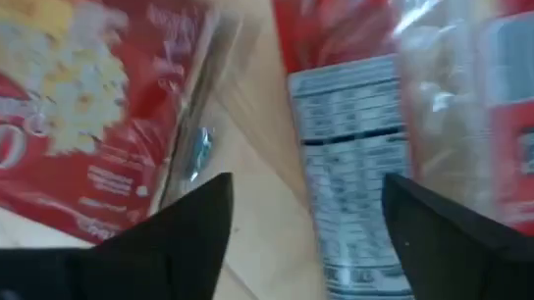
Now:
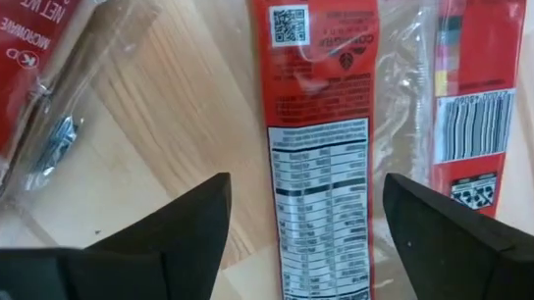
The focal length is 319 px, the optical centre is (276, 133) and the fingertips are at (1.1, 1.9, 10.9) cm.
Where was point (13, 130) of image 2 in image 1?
[167, 145]
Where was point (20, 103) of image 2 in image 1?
[170, 122]
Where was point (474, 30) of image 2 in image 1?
out of view
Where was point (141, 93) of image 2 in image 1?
[256, 100]
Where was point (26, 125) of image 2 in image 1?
[175, 139]
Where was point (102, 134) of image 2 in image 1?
[230, 141]
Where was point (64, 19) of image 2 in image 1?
[192, 49]
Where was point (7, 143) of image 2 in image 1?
[164, 155]
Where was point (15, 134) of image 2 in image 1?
[169, 148]
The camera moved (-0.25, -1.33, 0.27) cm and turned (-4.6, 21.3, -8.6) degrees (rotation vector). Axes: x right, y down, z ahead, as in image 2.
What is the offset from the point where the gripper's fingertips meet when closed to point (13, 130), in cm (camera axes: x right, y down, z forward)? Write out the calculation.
Same point in image 1: (167, 145)
Lens distortion: small
Without the rotation = (167, 145) rotated by (4.6, -21.3, 8.6) degrees = (8, 88)
Disparity in y = 88 - 130 = -42 px
Pixels from centre = 88 - 133 = -45 px
Depth = (focal length * move down - pixels from centre * move ahead) / disparity = (319 * (-1.33) - (-45) * 0.27) / (-42) = (-424.27 - (-12.15)) / (-42) = -412.12 / (-42) = 9.8 cm
Right of the camera = (x - centre x) * depth / focal length = (13 - 276) * 9.8 / 319 = -8.1 cm
Down from the camera = (y - centre y) * depth / focal length = (130 - 133) * 9.8 / 319 = -0.1 cm
From the fingertips = (right, down, depth) - fingertips = (-8.1, -0.1, 9.8) - (1.1, 1.9, 10.9) = (-9.2, -2.0, -1.1) cm
Between the fingers? no
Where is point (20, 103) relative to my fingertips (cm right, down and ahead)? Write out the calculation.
Same point in image 1: (170, 122)
Lens distortion: small
Without the rotation = (170, 122) rotated by (4.6, -21.3, 8.6) degrees = (16, 60)
Disparity in y = 60 - 103 = -43 px
Pixels from centre = 60 - 133 = -73 px
Depth = (focal length * move down - pixels from centre * move ahead) / disparity = (319 * (-1.33) - (-73) * 0.27) / (-43) = (-424.27 - (-19.71)) / (-43) = -404.56 / (-43) = 9.4 cm
Right of the camera ≈ -7.7 cm
Down from the camera ≈ -0.9 cm
From the fingertips = (right, down, depth) - fingertips = (-7.7, -0.9, 9.4) - (1.1, 1.9, 10.9) = (-8.8, -2.8, -1.5) cm
Between the fingers? no
